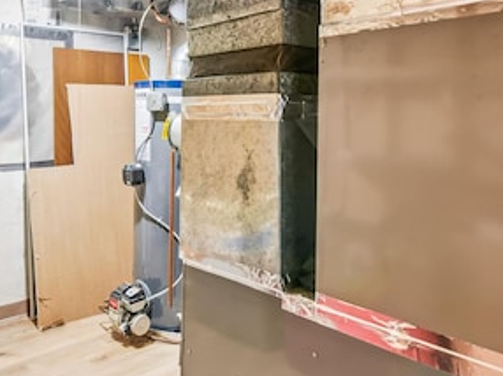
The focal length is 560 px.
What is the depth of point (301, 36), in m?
1.527
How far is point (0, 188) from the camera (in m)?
3.226
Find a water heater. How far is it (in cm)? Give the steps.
Location: (159, 199)
Edges: (155, 81), (162, 329)
Size in the image = √((162 - 155)² + (329 - 81)²) = 248 px
Real size ≈ 134.5 cm
Depth = focal length · real size / size in the image = 560 · 134.5 / 248 = 303.7 cm
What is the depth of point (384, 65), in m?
1.263
